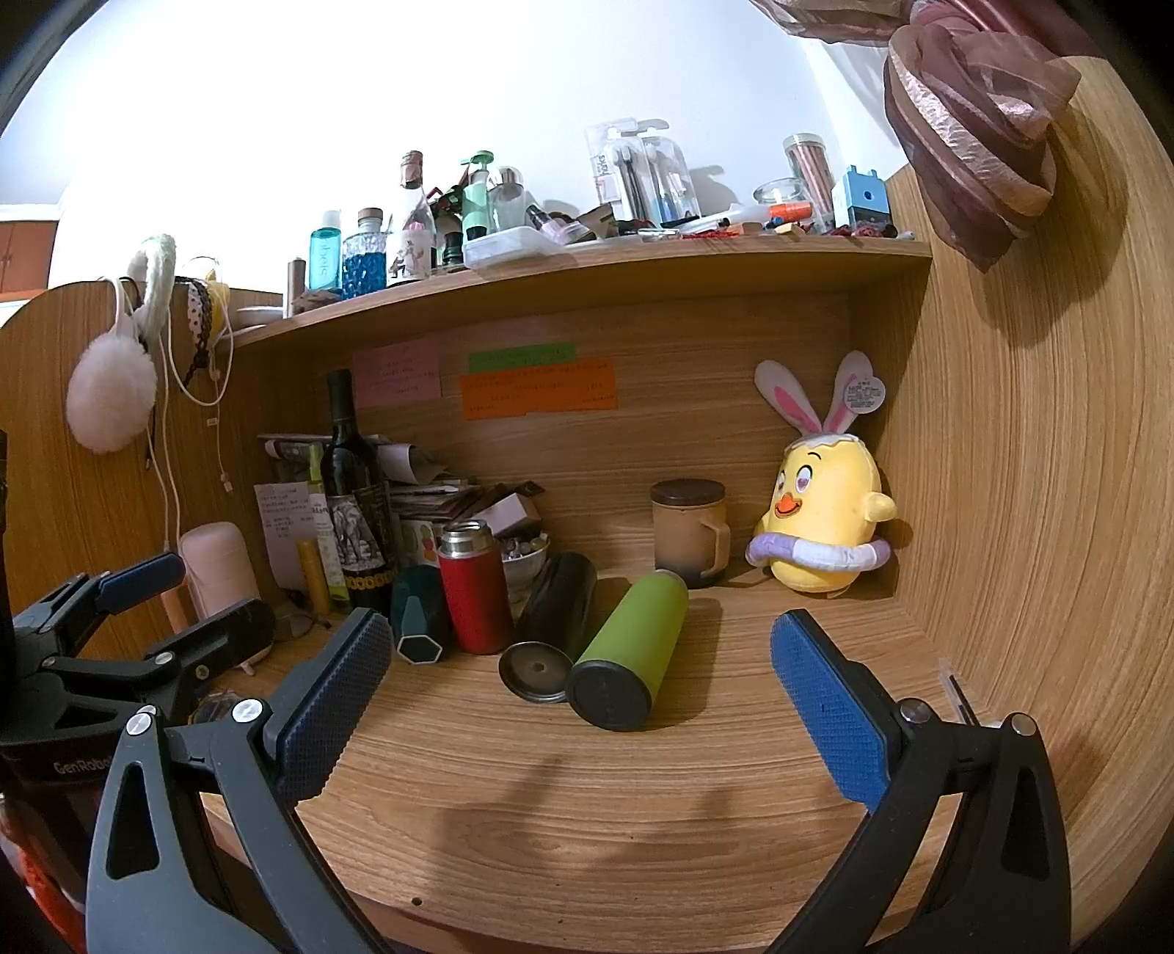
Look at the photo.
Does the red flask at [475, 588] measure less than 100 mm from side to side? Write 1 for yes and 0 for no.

1

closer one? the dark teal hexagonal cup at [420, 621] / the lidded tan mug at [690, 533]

dark teal hexagonal cup

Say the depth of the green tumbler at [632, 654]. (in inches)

12.3

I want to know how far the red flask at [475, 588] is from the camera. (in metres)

0.410

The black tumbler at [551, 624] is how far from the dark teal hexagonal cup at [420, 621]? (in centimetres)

13.2

